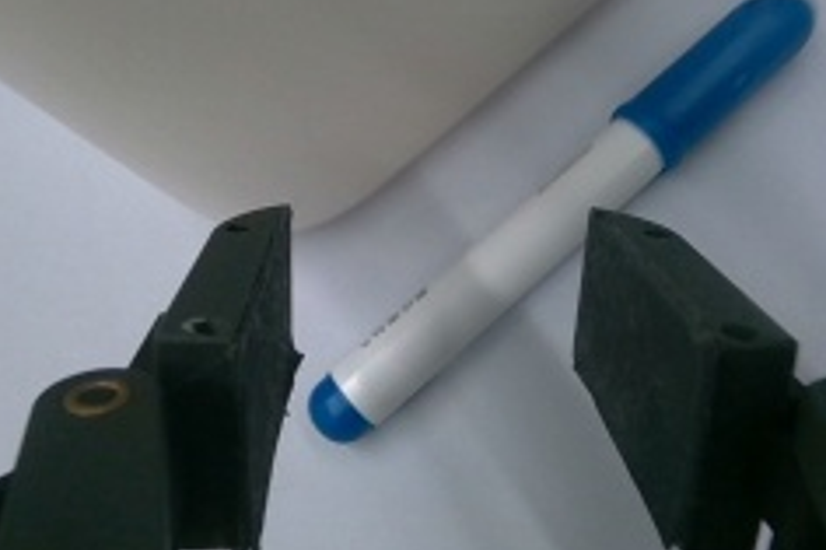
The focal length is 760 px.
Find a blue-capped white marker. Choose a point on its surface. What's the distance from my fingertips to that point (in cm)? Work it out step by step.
Where the fingertips would meet: at (423, 255), depth ~ 11.2 cm
Blue-capped white marker: at (551, 239), depth ~ 15.8 cm
Ahead = object depth - fingertip depth = 15.8 - 11.2 = 4.6 cm
Right of the fingertips ~ 3.0 cm
Down from the fingertips ~ 0.0 cm
Straight-line distance = sqrt(ahead**2 + right**2 + down**2) = sqrt(4.6**2 + 3.0**2 + 0.0**2) = 5.5 cm
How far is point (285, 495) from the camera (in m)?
0.165
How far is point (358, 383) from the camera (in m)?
0.155
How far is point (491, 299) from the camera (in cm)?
15.8
